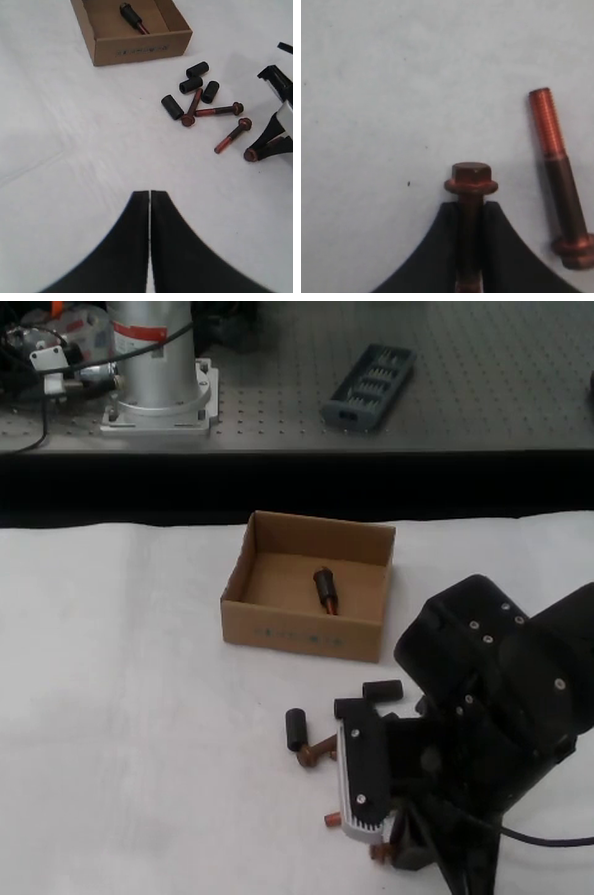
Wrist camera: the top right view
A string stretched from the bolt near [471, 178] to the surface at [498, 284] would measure 1.5 inches.
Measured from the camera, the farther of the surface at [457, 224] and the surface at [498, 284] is the surface at [457, 224].
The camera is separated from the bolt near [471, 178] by 4.3 inches.
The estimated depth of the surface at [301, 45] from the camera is 4.8 inches.
